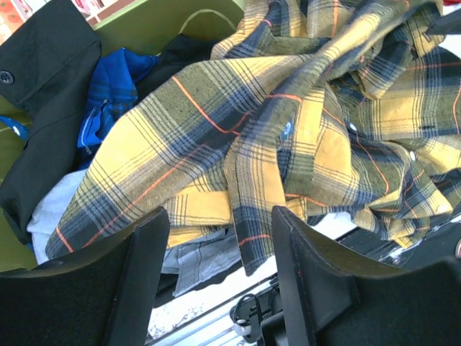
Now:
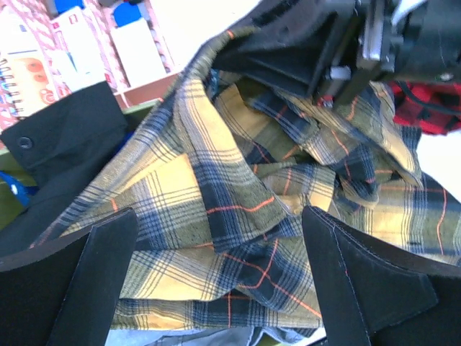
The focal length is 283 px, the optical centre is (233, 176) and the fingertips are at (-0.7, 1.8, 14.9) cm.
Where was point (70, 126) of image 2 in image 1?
[45, 53]
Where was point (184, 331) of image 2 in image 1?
[201, 238]
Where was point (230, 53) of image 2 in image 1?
out of view
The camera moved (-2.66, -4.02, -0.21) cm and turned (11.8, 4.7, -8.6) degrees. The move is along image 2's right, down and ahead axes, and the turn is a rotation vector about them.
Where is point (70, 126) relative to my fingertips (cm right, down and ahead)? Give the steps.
Match in image 1: (45, 53)
Lens distortion: small
Without the rotation = (45, 53) rotated by (-11.8, -4.7, 8.6) degrees = (42, 85)
Shift in y = 85 - 126 = -41 px
Pixels from centre = 85 - 176 = -91 px
Depth = (focal length · move down - pixels from centre · move ahead) / shift = (283 · (-4.02) - (-91) · (-0.21)) / (-41) = (-1137.66 - 19.11) / (-41) = -1156.77 / (-41) = 28.2 cm
Right of the camera = (x - centre x) · depth / focal length = (70 - 233) · 28.2 / 283 = -16.2 cm
Down from the camera = (y - centre y) · depth / focal length = (126 - 176) · 28.2 / 283 = -5.0 cm
Offset = (right, down, depth) - fingertips = (-16.2, -5.0, 28.2) - (-0.7, 1.8, 14.9) = (-15.5, -6.8, 13.3) cm
Between the fingers? no
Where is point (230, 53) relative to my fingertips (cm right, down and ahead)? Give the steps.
Match in image 1: out of view, so can't triangulate
Depth ≈ 18.5 cm
Right of the camera = (x - centre x) · depth / focal length = (230 - 233) · 18.5 / 283 = -0.2 cm
Down from the camera = (y - centre y) · depth / focal length = (53 - 176) · 18.5 / 283 = -8.0 cm
Offset = (right, down, depth) - fingertips = (-0.2, -8.0, 18.5) - (-0.7, 1.8, 14.9) = (0.5, -9.8, 3.6) cm
Between the fingers? no
